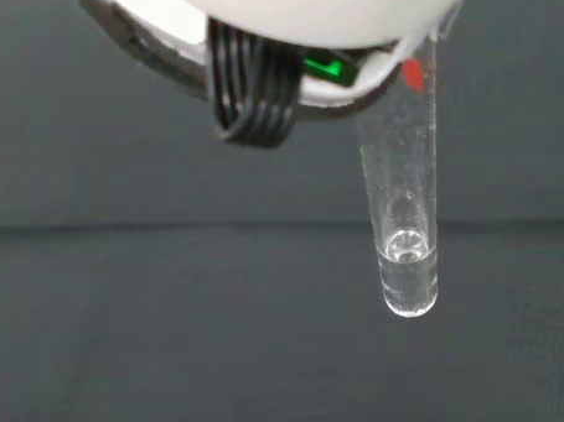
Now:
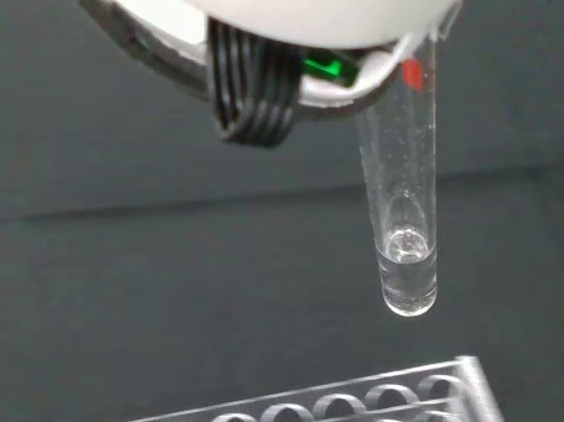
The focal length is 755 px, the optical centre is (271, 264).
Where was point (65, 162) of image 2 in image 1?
[284, 173]
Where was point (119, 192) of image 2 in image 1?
[337, 206]
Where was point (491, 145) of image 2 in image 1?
out of view
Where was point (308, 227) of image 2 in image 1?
[533, 259]
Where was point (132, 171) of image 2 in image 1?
[349, 186]
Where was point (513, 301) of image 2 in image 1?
out of view
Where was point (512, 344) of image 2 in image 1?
out of view
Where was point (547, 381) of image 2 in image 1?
out of view
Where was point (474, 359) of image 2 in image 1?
out of view
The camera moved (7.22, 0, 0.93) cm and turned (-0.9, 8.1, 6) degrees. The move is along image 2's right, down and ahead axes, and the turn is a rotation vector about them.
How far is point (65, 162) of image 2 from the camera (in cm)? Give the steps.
Same point in image 1: (284, 173)
Lens distortion: small
Corrected for the turn = (284, 173) rotated by (0.9, -8.1, -6) degrees = (167, 165)
Shift in x = 167 - 65 = 102 px
Pixels from centre = 167 - 271 = -104 px
Depth = (focal length * move right - pixels from centre * move ahead) / shift = (755 * 7.22 - (-104) * 0.93) / 102 = (5451.1 - (-96.72)) / 102 = 5547.82 / 102 = 54.4 cm
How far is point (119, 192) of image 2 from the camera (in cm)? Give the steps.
Same point in image 1: (337, 206)
Lens distortion: small
Corrected for the turn = (337, 206) rotated by (0.9, -8.1, -6) degrees = (223, 193)
Shift in x = 223 - 119 = 104 px
Pixels from centre = 223 - 271 = -48 px
Depth = (focal length * move right - pixels from centre * move ahead) / shift = (755 * 7.22 - (-48) * 0.93) / 104 = (5451.1 - (-44.64)) / 104 = 5495.74 / 104 = 52.8 cm
